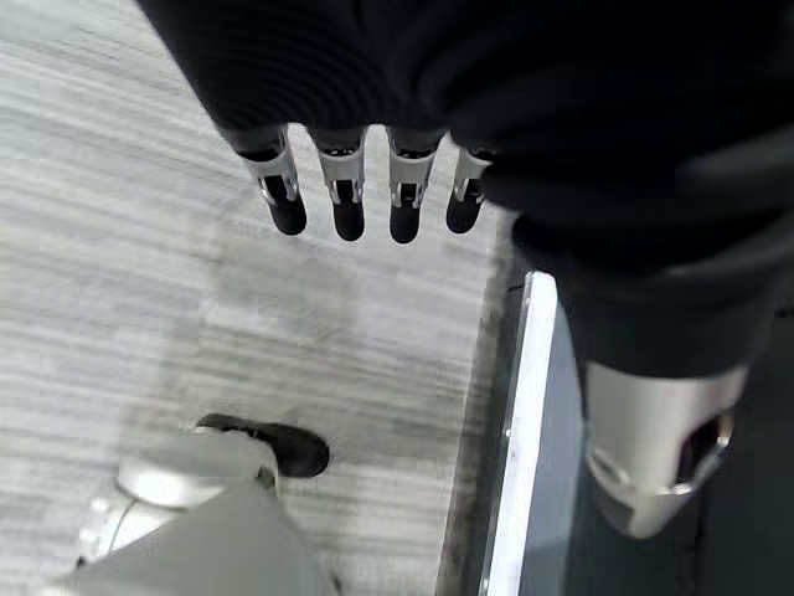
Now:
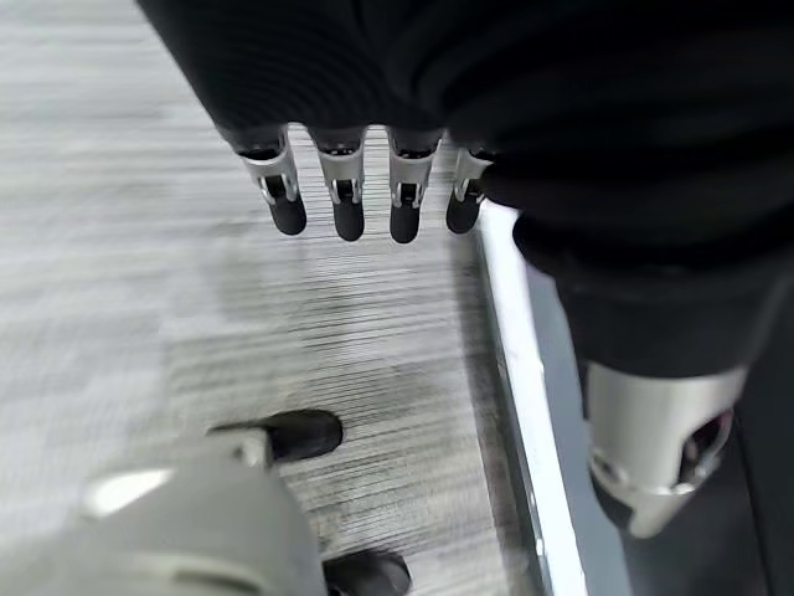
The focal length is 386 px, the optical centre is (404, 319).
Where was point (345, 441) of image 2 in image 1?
[328, 472]
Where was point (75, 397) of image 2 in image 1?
[103, 347]
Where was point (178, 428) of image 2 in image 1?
[183, 408]
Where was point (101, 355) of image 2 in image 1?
[142, 316]
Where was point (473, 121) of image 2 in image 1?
on the gripper
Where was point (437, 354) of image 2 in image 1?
[439, 421]
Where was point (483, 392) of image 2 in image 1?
[467, 473]
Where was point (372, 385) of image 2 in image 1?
[371, 429]
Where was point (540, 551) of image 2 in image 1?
out of view
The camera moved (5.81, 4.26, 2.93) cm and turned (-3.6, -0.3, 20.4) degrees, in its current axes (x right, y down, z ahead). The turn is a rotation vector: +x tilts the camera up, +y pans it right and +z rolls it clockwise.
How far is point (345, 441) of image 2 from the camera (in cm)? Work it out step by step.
In image 1: (328, 472)
Lens distortion: small
Without the rotation = (328, 472) rotated by (3.6, 0.3, -20.4) degrees = (384, 461)
Parallax in x = 384 - 345 = 39 px
Pixels from centre = 384 - 404 = -20 px
Depth = (focal length · move right - pixels from centre · move ahead) / parallax = (386 · 5.81 - (-20) · 2.93) / 39 = (2242.66 - (-58.6)) / 39 = 2301.26 / 39 = 59.0 cm
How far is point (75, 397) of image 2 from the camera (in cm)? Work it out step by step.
In image 1: (103, 347)
Lens distortion: small
Without the rotation = (103, 347) rotated by (3.6, 0.3, -20.4) degrees = (133, 424)
Parallax in x = 133 - 75 = 58 px
Pixels from centre = 133 - 404 = -271 px
Depth = (focal length · move right - pixels from centre · move ahead) / parallax = (386 · 5.81 - (-271) · 2.93) / 58 = (2242.66 - (-794.03)) / 58 = 3036.69 / 58 = 52.4 cm
